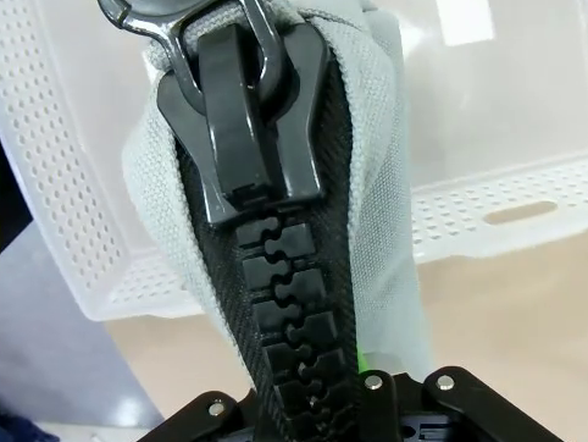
What's the camera's distance to the surface at [86, 393]?

186 centimeters.

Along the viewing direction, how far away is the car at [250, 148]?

This photo doesn't show any car.

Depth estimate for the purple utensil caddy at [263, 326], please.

I don't see a purple utensil caddy.

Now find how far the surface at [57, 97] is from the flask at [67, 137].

I can't answer that: there isn't a flask in the photo.

Do you have the grey zip pouch in sight? (yes/no)

Yes.

Let me know the depth of the basket at [51, 155].

29 centimeters.

At what distance from the camera does the surface at [128, 215] appear?

35 centimeters.

